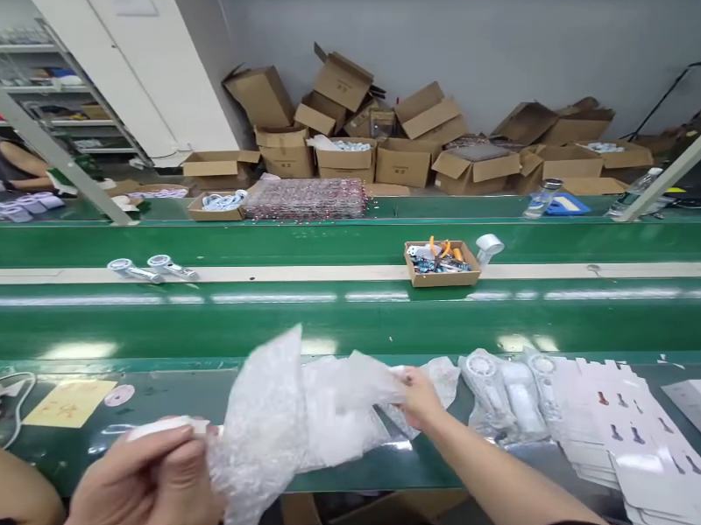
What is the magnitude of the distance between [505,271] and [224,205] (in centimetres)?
114.2

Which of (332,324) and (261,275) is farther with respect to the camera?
(261,275)

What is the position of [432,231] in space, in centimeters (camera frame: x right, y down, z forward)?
(35.1, -17.2, 116.0)

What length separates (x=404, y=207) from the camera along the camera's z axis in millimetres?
1189

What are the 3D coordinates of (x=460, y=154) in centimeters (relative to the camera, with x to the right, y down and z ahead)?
(108.2, -139.0, 273.7)

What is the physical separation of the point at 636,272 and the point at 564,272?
0.800 feet

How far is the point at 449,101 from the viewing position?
293.2cm

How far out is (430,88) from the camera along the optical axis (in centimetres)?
286.3

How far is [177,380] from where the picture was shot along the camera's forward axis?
60.9 cm

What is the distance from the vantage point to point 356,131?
3.250m

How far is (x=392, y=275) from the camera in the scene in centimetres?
83.8

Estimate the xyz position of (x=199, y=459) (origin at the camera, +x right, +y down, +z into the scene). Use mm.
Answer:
(-86, 149, 152)

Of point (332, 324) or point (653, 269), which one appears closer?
point (332, 324)

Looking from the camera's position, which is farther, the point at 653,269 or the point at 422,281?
the point at 653,269

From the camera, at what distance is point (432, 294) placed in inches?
32.95

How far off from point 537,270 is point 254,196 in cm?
111.8

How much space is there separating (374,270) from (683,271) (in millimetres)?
1054

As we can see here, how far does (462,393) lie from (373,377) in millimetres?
219

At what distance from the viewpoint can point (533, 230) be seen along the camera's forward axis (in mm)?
1194

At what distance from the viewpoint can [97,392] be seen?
0.602 m

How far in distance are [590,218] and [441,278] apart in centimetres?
92.4
